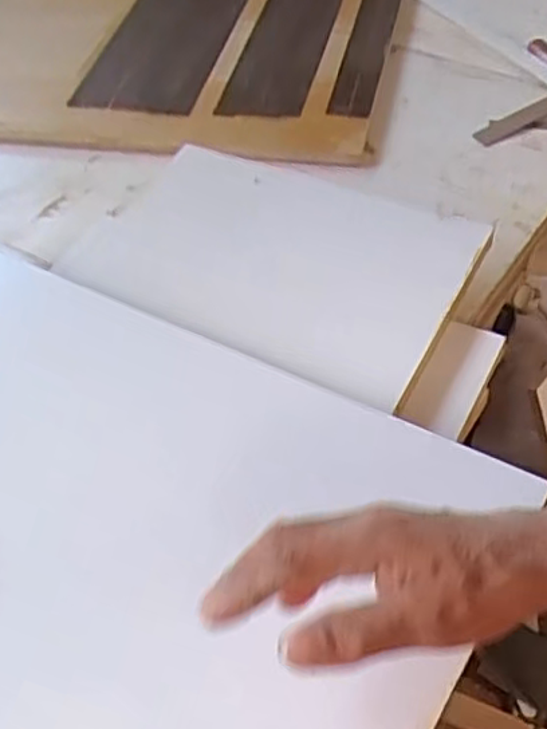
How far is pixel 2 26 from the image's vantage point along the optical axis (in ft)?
3.190

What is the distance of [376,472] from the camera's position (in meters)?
0.482

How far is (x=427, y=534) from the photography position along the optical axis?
303mm

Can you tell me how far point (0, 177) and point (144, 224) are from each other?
0.195 meters

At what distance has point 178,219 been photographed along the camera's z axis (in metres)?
0.693

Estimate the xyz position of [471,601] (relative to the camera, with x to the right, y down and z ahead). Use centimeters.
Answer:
(7.7, 9.2, 28.5)

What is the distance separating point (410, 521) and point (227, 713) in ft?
0.520

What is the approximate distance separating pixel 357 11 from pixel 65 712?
79.9 cm

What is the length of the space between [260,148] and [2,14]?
16.51 inches

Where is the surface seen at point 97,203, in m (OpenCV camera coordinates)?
(-0.167, -0.149, 0.756)

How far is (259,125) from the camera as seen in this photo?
80.4cm

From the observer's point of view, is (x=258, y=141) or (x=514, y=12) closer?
(x=258, y=141)

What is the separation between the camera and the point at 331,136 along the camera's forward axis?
77.3 cm

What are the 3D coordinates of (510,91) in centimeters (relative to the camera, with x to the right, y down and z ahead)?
(24.5, -27.6, 82.8)

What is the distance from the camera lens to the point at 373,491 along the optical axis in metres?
0.485

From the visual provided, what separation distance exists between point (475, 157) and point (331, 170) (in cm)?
13.5

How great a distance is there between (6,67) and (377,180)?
1.447 ft

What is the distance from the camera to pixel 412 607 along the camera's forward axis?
0.931 ft

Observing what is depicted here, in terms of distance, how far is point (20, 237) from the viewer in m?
0.743
